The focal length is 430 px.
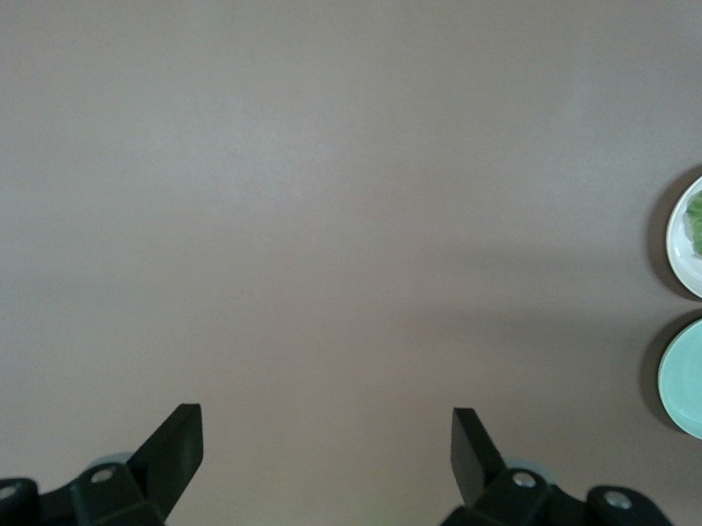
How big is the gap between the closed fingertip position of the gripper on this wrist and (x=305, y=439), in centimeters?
54.1

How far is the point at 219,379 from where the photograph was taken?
652mm

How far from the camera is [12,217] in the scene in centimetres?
62.8

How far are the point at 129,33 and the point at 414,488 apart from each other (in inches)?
30.90

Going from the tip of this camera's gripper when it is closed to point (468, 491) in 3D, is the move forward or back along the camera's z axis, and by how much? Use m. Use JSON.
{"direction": "back", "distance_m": 0.038}

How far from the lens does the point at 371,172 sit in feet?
1.941

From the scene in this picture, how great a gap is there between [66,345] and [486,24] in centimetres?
77.0

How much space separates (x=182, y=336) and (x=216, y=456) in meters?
0.202

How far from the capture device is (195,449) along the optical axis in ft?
0.480

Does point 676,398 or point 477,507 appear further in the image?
point 676,398

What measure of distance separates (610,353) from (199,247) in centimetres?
61.9

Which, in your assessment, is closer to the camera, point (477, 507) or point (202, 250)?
point (477, 507)

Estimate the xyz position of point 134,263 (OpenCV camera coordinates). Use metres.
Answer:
(-0.328, -0.006, 0.630)

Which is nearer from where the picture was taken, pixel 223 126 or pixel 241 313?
pixel 223 126

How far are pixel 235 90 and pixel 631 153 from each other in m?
0.546

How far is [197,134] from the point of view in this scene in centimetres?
59.5

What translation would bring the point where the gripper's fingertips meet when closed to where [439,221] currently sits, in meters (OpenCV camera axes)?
(0.129, -0.127, 0.433)

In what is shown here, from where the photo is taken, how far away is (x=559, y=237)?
1.941ft

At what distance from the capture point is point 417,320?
62.1 cm

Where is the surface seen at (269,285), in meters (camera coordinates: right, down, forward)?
(-0.125, 0.026, 0.624)

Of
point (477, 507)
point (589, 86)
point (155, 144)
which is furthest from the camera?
point (155, 144)

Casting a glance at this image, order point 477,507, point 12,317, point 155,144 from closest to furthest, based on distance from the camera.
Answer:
point 477,507, point 155,144, point 12,317

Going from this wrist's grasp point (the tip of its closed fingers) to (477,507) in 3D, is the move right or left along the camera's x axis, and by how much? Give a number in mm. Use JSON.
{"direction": "right", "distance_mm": 37}

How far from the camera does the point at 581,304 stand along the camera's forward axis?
60.5 centimetres

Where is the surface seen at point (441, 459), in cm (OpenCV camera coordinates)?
(13.4, 29.7, 65.3)

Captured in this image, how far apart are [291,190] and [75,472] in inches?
23.10

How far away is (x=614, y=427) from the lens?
631 mm
